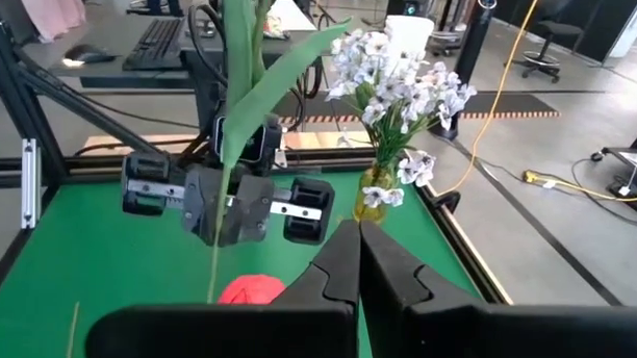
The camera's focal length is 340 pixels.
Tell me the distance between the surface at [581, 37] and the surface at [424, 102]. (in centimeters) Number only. 609.8
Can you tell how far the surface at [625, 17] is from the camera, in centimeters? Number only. 435.5
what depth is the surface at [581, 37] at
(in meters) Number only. 4.837
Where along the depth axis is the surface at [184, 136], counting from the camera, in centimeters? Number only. 84.1
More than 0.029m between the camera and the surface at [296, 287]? Yep
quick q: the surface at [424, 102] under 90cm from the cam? Yep
